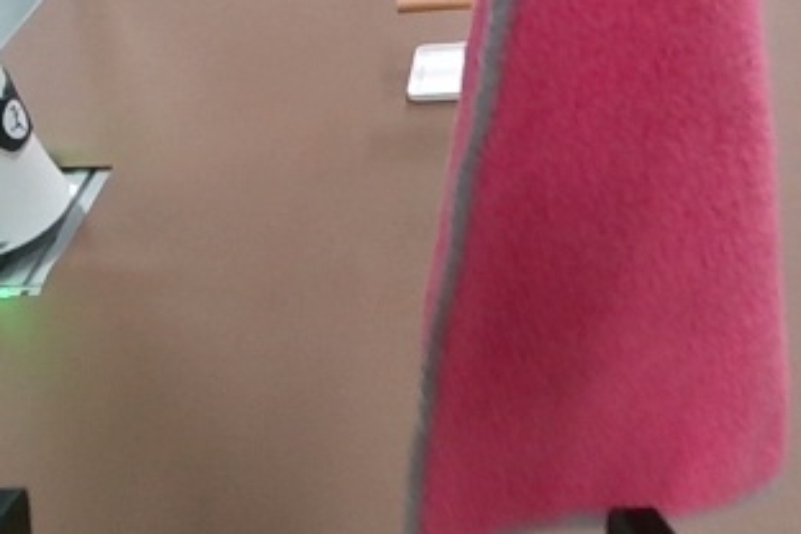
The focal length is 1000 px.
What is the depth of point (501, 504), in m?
0.168
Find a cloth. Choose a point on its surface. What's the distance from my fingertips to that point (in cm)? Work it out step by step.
Where the fingertips would meet: pixel (331, 514), depth: about 16.4 cm
Cloth: pixel (604, 329), depth: about 15.5 cm
Ahead = object depth - fingertip depth = 15.5 - 16.4 = -0.9 cm
Right of the fingertips: about 4.3 cm
Down from the fingertips: about -3.2 cm
Distance = sqrt(ahead^2 + right^2 + down^2) = sqrt((-0.9)^2 + 4.3^2 + (-3.2)^2) = 5.4 cm
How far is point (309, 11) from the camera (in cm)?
127.7
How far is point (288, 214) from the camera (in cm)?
93.7
